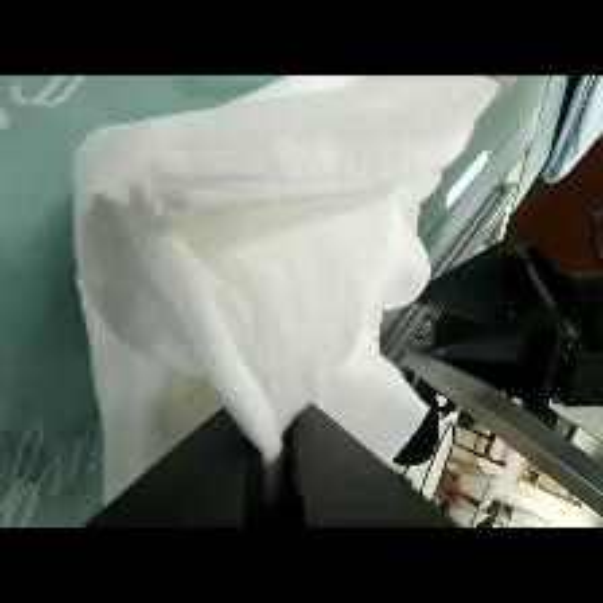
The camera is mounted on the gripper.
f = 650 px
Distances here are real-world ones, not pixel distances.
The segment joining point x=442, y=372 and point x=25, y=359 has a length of 394 millimeters.
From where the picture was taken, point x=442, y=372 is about 529 millimeters away.
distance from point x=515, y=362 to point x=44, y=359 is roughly 394 millimeters
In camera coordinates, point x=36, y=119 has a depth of 169 millimeters.
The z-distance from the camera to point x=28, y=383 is 201 millimeters.
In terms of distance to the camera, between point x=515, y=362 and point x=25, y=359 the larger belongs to point x=515, y=362.
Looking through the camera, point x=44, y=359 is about 204 millimeters away.
